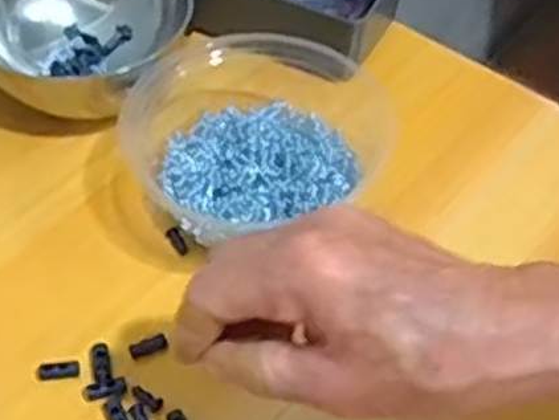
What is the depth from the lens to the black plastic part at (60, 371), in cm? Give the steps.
Opposite edges: (35, 373), (80, 369)
Real span parallel to the image plane ~ 2.2 cm
Span in the image = sqrt((80 - 35)**2 + (373 - 369)**2) = 45 px
Focal length ~ 850 px
Distance from the camera = focal length * real span / span in the image = 850 * 2.2 / 45 = 41.6 cm
